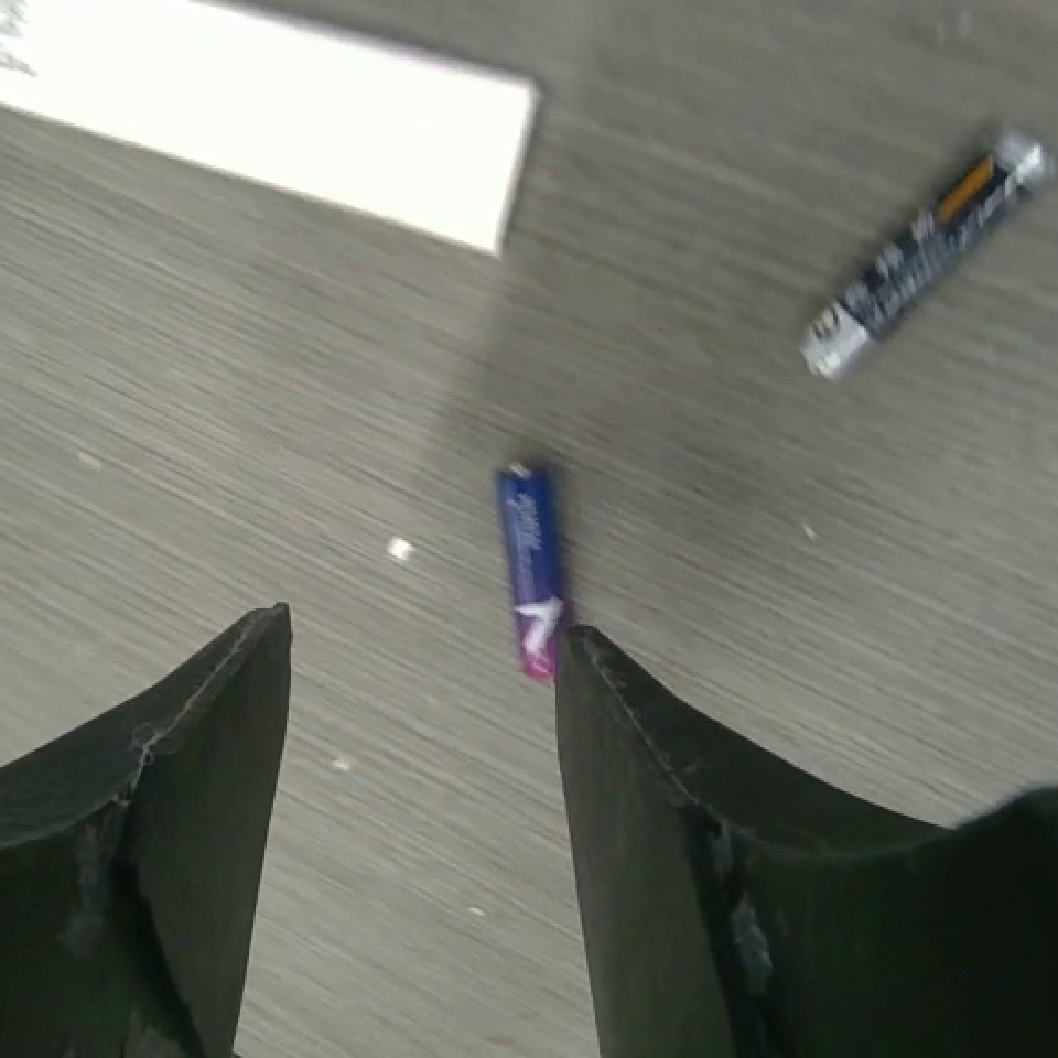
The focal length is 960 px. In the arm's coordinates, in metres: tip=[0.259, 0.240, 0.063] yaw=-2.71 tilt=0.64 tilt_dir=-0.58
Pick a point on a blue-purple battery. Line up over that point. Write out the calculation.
Blue-purple battery: pixel (525, 483)
Going straight down, the gripper lands at: (504, 545)
Gap right in the picture ≈ 0.004 m
Gap up in the picture ≈ 0.013 m
Picture right, in the arm's axes = (cos(yaw), sin(yaw)) = (cos(-2.71), sin(-2.71)) = (-0.908, -0.418)
Picture up, in the arm's axes = (-sin(yaw), cos(yaw)) = (0.418, -0.908)
Move = gap right * picture right + gap up * picture up = 0.004 * (-0.908, -0.418) + 0.013 * (0.418, -0.908) = (0.002, -0.013) m
Goal = tip + move = (0.259, 0.240) + (0.002, -0.013) = (0.261, 0.227) m
Length of the move = sqrt(0.002^2 + (-0.013)^2) = 0.013 m
Lined up already (within 0.02 m)? 0.013 < 0.02, so yes
